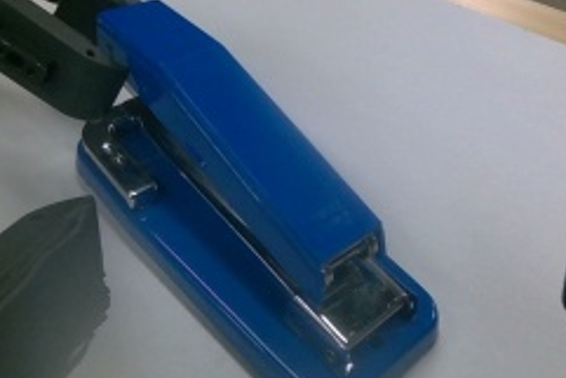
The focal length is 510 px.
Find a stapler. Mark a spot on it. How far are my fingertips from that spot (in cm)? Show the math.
Where the fingertips would meet: pixel (328, 212), depth ≈ 11.2 cm
Stapler: pixel (210, 177), depth ≈ 14.3 cm
Ahead = object depth − fingertip depth = 14.3 − 11.2 = 3.1 cm
Right of the fingertips ≈ -3.1 cm
Down from the fingertips ≈ -0.8 cm
Distance = √(ahead² + right² + down²) = √(3.1² + (-3.1)² + (-0.8)²) = 4.5 cm
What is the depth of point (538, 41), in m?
0.284
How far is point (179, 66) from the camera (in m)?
0.150
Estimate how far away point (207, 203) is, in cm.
15.3
